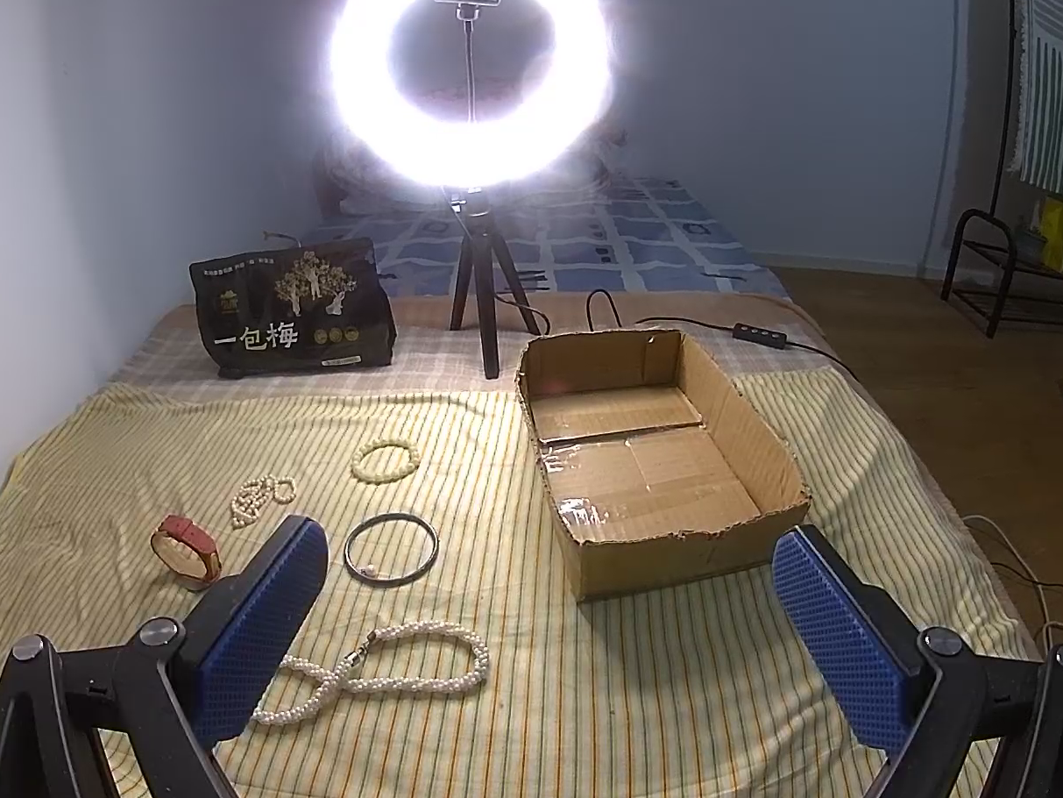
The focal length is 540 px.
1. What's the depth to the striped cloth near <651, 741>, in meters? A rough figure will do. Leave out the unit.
0.24
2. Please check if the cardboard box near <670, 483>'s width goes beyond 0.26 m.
Nope.
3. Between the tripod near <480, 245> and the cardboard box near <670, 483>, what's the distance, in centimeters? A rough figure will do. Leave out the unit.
32
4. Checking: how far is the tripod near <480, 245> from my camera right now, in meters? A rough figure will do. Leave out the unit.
0.58
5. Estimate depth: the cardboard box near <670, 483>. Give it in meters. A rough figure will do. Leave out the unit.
0.42
